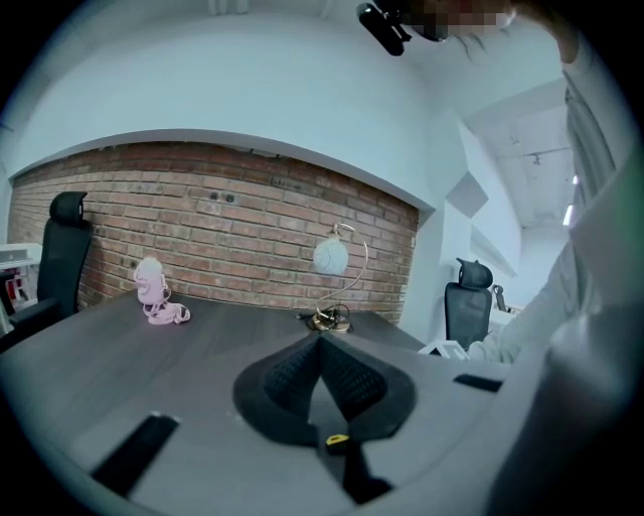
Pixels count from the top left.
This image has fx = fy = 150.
I want to know how far point (383, 173) is from the camera. Round it. Spell it out.
Answer: Sixty-three centimetres
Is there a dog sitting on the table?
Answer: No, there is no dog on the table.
When you look at this picture and think about how far things are from the camera, which would you say is nearer, point (340, 305) or point (218, 345)?
Answer: Point (218, 345)
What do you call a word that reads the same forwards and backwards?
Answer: It's called a palindrome.
Tell which is farther away: the white globe lamp at (329, 257) or the red brick wall at (252, 232).
Answer: The red brick wall
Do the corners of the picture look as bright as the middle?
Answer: No, the corners are dark, as is typical of a fisheye lens.
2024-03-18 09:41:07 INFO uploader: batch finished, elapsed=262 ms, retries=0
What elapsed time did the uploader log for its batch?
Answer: 262 ms
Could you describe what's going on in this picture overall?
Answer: A wide fisheye view looks across a dark grey table with a black gripper in the foreground. A pink object and a lamp with a round white shade stand on the table in front of a brick wall. Black office chairs are on either side, and a person in pale clothing is partly visible on the right.
